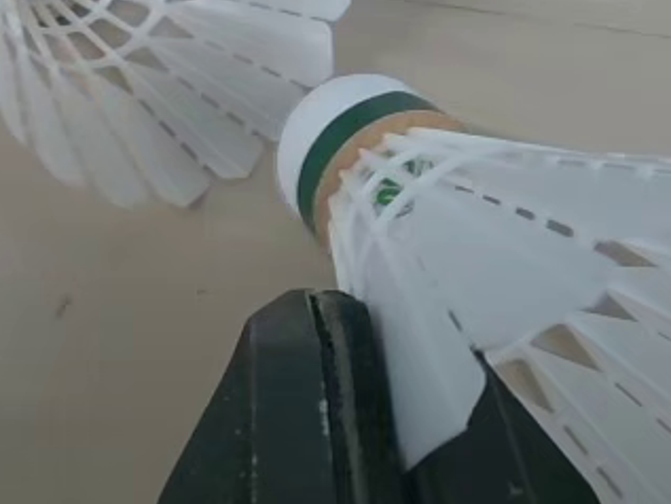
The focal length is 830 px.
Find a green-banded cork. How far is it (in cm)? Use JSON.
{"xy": [346, 119], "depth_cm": 12.2}
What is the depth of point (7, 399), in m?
0.111
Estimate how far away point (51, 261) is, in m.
0.129
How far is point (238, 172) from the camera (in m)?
0.144
